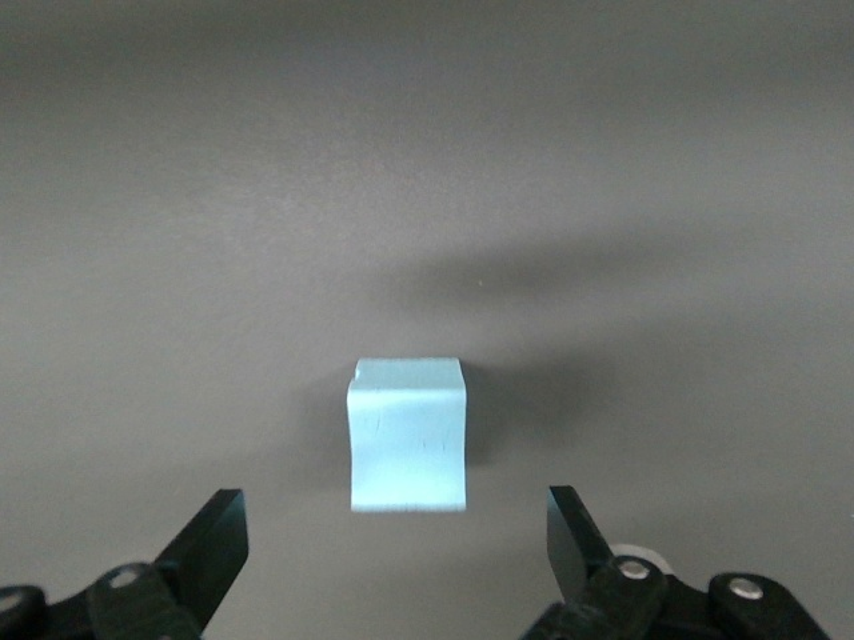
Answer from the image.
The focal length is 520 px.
The approach-axis offset between the TCP and the blue block is 79 mm.
